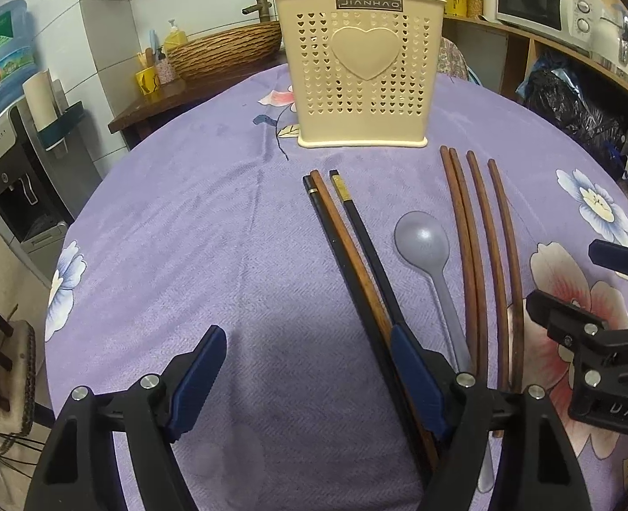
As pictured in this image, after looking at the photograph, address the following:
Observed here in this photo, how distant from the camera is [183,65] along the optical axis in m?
0.575

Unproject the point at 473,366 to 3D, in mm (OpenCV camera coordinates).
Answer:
(79, 55, 108)

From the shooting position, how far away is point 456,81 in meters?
0.408

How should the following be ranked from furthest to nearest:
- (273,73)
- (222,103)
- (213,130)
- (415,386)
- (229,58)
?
(229,58), (273,73), (222,103), (213,130), (415,386)

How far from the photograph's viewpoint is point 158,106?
58.6cm

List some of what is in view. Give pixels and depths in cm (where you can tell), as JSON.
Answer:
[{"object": "wicker basket", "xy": [224, 49], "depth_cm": 54.6}, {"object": "water dispenser", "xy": [14, 180]}, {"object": "cream perforated utensil holder", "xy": [362, 71], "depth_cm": 18.4}, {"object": "grey plastic spoon", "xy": [423, 242], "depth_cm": 14.8}, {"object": "purple flowered cloth", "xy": [202, 242], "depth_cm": 17.7}, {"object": "microwave", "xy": [535, 1]}]

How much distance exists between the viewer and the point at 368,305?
0.446 feet

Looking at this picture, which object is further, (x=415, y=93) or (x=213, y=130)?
(x=213, y=130)

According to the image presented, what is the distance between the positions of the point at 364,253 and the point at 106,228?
236 millimetres

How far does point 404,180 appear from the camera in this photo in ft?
0.673

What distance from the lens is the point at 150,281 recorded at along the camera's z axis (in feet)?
0.523

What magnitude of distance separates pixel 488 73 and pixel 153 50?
4.668ft

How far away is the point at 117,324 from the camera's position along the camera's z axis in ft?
0.455

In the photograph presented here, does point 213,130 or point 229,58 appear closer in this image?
point 213,130

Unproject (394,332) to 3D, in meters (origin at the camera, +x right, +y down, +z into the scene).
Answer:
(0.034, 0.033, 0.108)

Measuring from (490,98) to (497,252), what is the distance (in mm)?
407

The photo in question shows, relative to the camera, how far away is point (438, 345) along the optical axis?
12.1 centimetres

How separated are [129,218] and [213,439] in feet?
0.675
